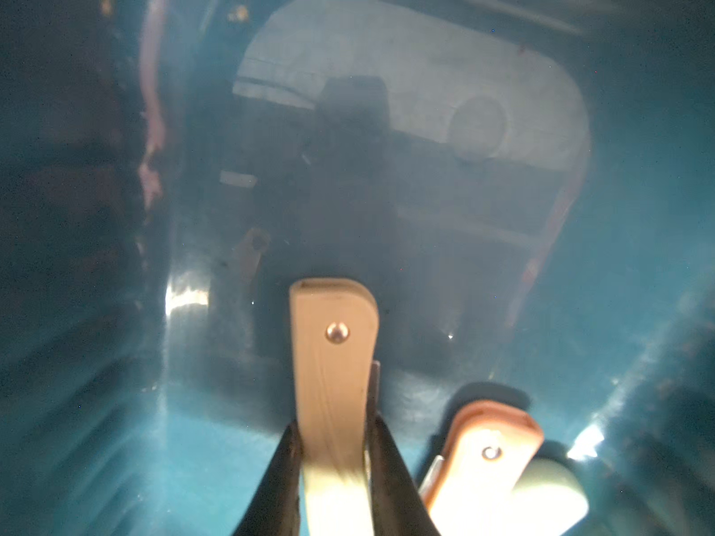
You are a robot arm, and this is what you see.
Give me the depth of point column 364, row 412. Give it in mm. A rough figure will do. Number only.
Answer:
79
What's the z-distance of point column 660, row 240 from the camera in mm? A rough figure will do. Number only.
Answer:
74
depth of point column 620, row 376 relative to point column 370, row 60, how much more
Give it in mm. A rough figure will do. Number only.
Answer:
26
